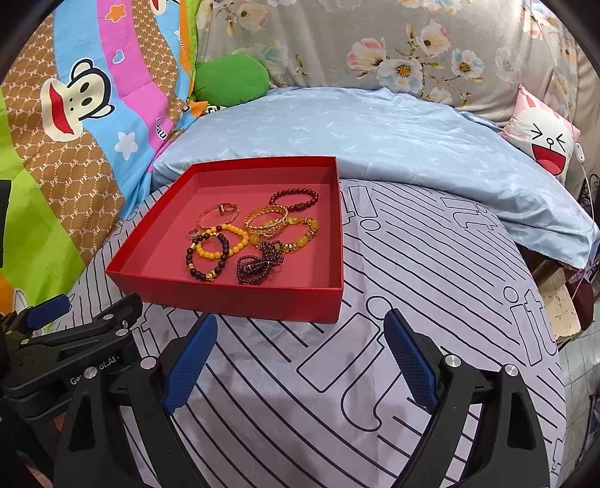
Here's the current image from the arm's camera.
Length of the straight line joining the green cushion at (x=233, y=79) and the red tray at (x=225, y=297) in inches? Number only. -> 38
depth from camera for the light blue pillow at (x=375, y=131)
Answer in inches. Number only. -> 18
What is the depth value of the red tray at (x=225, y=297) in inches? Number only. -> 7
